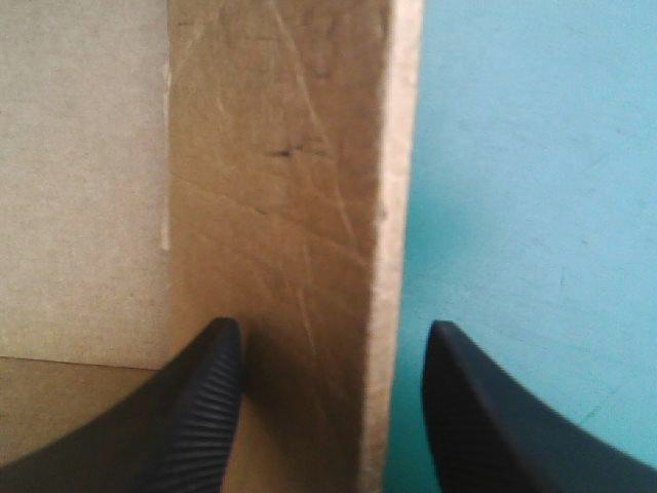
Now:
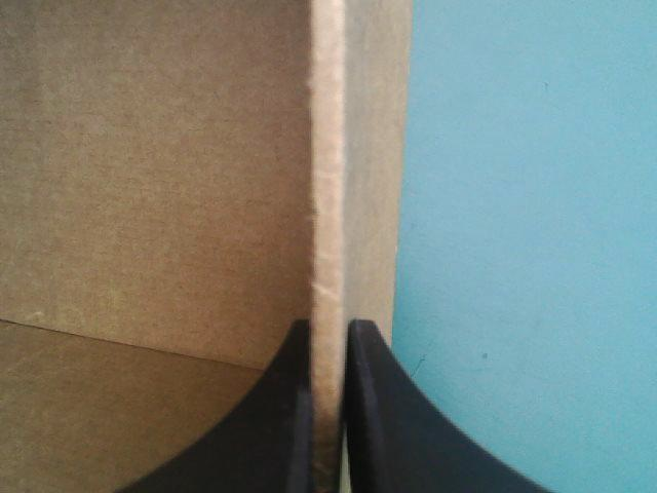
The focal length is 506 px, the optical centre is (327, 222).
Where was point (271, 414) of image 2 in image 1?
on the gripper
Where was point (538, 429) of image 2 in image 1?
out of view
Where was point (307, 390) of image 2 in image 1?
on the gripper
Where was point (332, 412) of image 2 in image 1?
moved
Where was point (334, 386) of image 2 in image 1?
moved
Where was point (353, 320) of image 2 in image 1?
on the gripper
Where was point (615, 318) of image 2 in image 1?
out of view
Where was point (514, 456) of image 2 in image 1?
out of view
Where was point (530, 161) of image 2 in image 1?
out of view
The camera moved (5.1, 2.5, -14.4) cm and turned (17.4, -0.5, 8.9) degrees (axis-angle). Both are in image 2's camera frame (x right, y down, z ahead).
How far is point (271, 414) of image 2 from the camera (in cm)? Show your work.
Match in image 1: it moves with the camera, so can't triangulate
Depth: about 7.8 cm
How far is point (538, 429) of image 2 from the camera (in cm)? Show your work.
Match in image 1: out of view, so can't triangulate
Depth: about 30.1 cm
